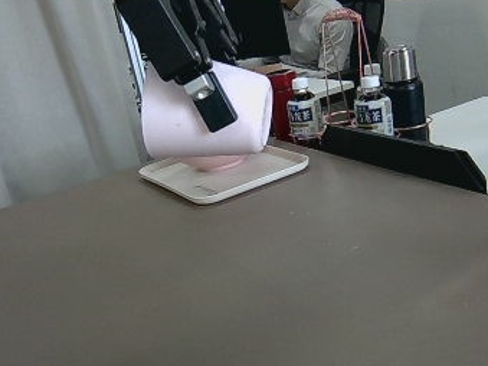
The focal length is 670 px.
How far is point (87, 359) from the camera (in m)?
0.669
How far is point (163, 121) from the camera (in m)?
0.520
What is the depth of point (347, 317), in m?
0.645
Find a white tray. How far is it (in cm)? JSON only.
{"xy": [268, 166], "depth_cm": 115.4}
